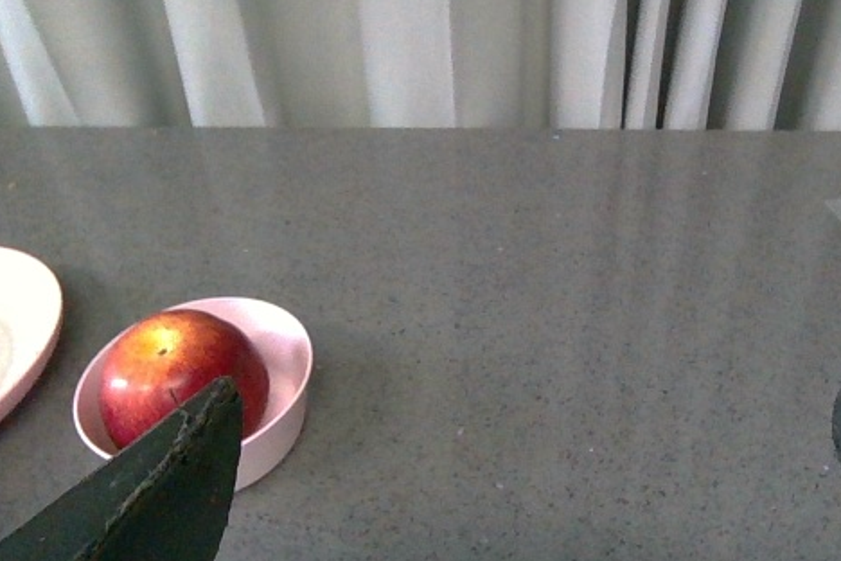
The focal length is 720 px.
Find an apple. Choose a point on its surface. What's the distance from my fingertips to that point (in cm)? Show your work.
Where the fingertips would meet: at (534, 397), depth ~ 10.0 cm
Apple: at (168, 355), depth ~ 33.5 cm
Ahead = object depth - fingertip depth = 33.5 - 10.0 = 23.5 cm
Right of the fingertips ~ -15.4 cm
Down from the fingertips ~ 3.3 cm
Distance = sqrt(ahead**2 + right**2 + down**2) = sqrt(23.5**2 + (-15.4)**2 + 3.3**2) = 28.3 cm
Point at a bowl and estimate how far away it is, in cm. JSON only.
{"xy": [268, 326], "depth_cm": 41.4}
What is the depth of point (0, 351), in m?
0.44
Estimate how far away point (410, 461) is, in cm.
37.7
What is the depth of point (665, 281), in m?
0.51
